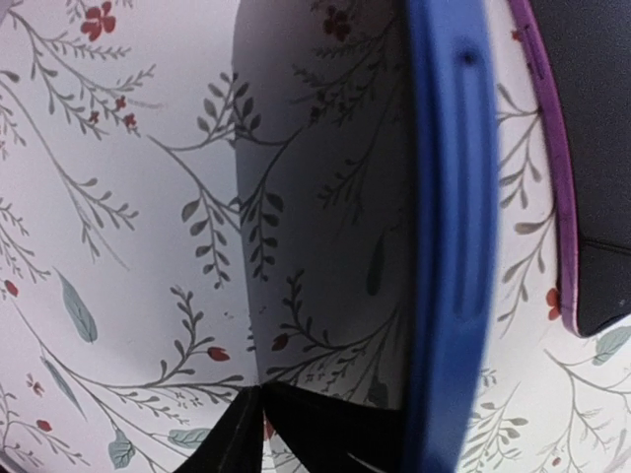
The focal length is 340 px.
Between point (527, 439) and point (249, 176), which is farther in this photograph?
point (527, 439)

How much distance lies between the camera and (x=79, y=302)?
3.62 inches

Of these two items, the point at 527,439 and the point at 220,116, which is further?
the point at 527,439

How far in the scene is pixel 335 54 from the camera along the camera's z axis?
80 mm

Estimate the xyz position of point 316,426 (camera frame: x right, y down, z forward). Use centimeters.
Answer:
(0.1, 4.6, 7.1)

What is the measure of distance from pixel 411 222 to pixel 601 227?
67 mm

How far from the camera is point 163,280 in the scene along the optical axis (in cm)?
9.1

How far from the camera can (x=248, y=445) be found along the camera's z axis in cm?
7.5

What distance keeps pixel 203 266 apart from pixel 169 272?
0.011 metres

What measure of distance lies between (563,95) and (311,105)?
0.074 metres

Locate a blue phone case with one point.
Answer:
[452,236]

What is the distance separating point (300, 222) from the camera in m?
0.088

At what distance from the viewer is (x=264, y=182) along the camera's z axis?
0.086 m

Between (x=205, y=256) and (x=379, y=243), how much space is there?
48 mm

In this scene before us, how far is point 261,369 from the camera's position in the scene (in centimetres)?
9.6

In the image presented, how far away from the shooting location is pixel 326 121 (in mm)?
84

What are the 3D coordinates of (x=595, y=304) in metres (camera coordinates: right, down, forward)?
(0.096, 0.025, 0.084)
